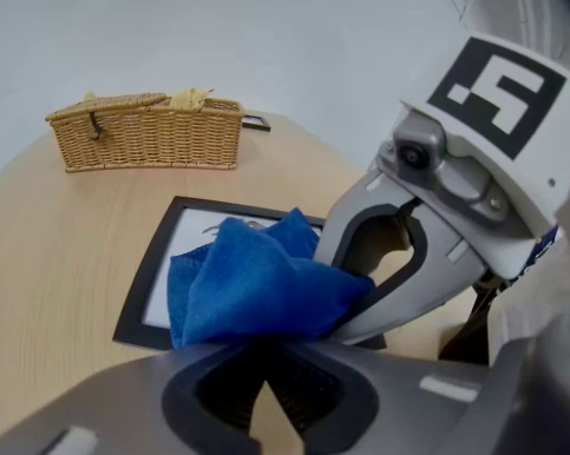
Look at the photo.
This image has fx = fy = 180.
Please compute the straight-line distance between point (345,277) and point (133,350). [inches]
Looks like 5.5 in.

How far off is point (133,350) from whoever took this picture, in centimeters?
Around 7.3 cm.

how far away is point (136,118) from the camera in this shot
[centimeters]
Estimated at 17.2 cm.

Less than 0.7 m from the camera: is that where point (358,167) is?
yep

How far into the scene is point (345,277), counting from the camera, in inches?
Looks like 3.8 in.

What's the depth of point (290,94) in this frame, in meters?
Around 0.792 m.

